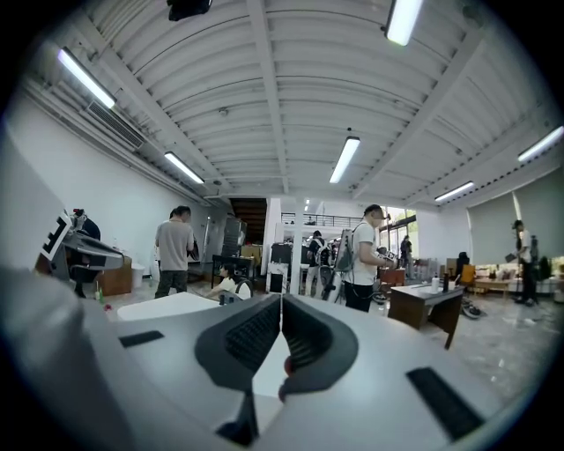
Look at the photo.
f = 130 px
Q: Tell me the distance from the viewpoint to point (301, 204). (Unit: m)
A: 3.5 meters
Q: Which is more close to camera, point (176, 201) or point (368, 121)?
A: Point (368, 121)
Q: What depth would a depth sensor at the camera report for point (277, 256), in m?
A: 3.4 meters
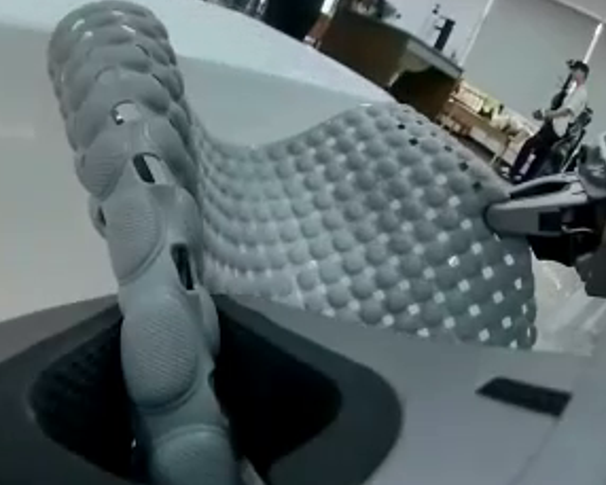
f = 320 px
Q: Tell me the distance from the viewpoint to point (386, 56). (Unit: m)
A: 1.3 meters
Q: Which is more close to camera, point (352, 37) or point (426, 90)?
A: Point (352, 37)
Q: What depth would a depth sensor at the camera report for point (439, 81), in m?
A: 1.9 meters
